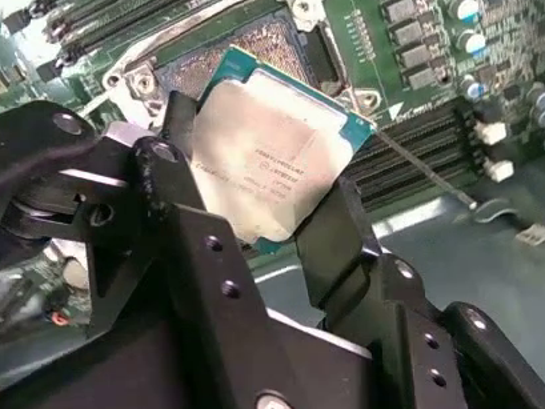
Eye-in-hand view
**If you measured from the camera, would pixel (x=321, y=224) or pixel (x=157, y=193) be closer?
A. pixel (x=157, y=193)
B. pixel (x=321, y=224)**
A

**How much distance separates the camera from pixel (x=195, y=85)?
A. 0.340 metres
B. 0.217 metres**
B

**Could you estimate how far pixel (x=443, y=59) is from the camera?
A. 0.569 metres
B. 0.228 metres
C. 0.360 metres
D. 0.899 metres**
B

**Would you say pixel (x=436, y=199) is behind pixel (x=191, y=105), depth-wise, from the camera's view?
A. Yes
B. No**
A

